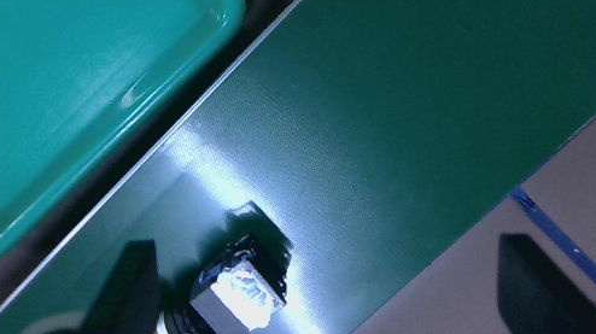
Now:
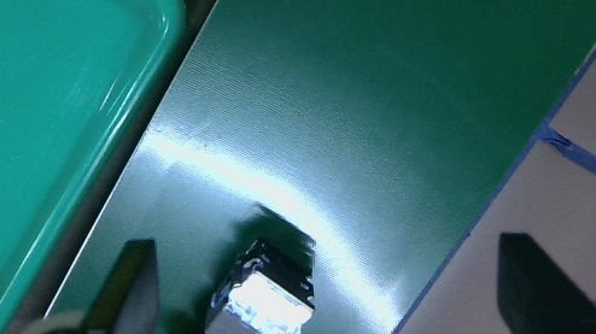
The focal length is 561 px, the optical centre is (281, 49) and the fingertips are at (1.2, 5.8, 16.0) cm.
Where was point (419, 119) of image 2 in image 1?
[409, 166]
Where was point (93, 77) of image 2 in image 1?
[145, 48]
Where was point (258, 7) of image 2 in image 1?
[302, 43]
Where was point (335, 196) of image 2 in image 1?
[317, 218]
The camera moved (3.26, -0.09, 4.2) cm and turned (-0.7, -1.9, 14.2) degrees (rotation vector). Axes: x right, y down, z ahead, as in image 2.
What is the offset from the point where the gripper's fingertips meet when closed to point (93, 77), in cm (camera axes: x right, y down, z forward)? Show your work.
Same point in image 1: (145, 48)
Lens distortion: small
With the camera's turn undone = (145, 48) rotated by (0.7, 1.9, -14.2) degrees = (167, 72)
Shift in x = 167 − 93 = 74 px
Pixels from centre = 167 − 281 = -114 px
Depth = (focal length × move right − pixels from centre × move ahead) ÷ shift = (561 × 3.26 − (-114) × 4.2) ÷ 74 = (1828.86 − (-478.8)) ÷ 74 = 2307.66 ÷ 74 = 31.2 cm
Right of the camera = (x − centre x) × depth ÷ focal length = (93 − 281) × 31.2 ÷ 561 = -10.5 cm
Down from the camera = (y − centre y) × depth ÷ focal length = (77 − 49) × 31.2 ÷ 561 = 1.6 cm
Offset = (right, down, depth) − fingertips = (-10.5, 1.6, 31.2) − (1.2, 5.8, 16.0) = (-11.7, -4.2, 15.2) cm
Between the fingers? no
